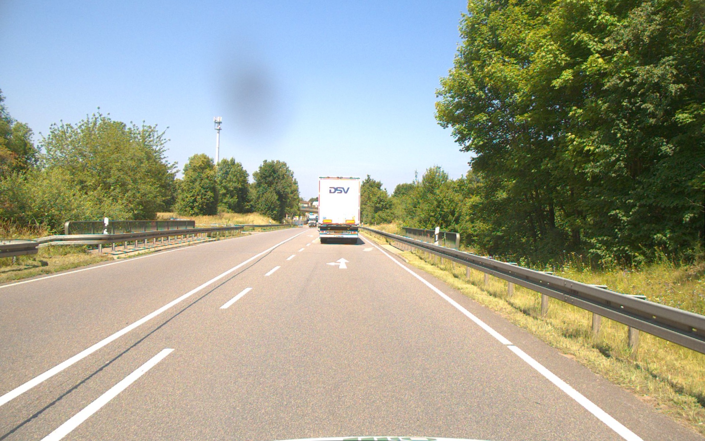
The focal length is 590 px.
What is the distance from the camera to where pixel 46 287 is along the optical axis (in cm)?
1264

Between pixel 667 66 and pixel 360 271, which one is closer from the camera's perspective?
pixel 667 66

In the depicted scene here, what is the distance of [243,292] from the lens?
39.5ft

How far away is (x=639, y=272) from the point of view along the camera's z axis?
1436cm

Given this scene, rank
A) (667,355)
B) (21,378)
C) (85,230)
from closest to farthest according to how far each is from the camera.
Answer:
(21,378) → (667,355) → (85,230)

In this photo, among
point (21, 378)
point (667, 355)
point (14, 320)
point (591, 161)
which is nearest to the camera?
point (21, 378)

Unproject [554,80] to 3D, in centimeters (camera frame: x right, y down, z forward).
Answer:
(522, -345, 1578)

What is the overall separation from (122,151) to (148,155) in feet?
11.8

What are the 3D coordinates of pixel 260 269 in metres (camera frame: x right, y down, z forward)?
(-2.85, 1.46, 17.38)

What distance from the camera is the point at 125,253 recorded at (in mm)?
22235

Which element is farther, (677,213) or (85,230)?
(85,230)

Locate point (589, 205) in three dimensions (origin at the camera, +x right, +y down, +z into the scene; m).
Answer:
(6.72, -0.30, 17.20)

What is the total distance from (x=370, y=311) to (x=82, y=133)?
4024 centimetres

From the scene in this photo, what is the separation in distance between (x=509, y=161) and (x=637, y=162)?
5.87 metres

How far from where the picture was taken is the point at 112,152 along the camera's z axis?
42.2 m

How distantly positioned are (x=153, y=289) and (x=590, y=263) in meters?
12.2

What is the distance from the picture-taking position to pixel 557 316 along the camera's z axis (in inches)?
379

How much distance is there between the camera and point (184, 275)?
15.4 m

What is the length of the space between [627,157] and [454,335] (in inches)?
369

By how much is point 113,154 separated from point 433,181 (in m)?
24.1

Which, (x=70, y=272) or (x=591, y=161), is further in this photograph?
(x=591, y=161)

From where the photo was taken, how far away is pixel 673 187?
14.0 m

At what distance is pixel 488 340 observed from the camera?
754 centimetres
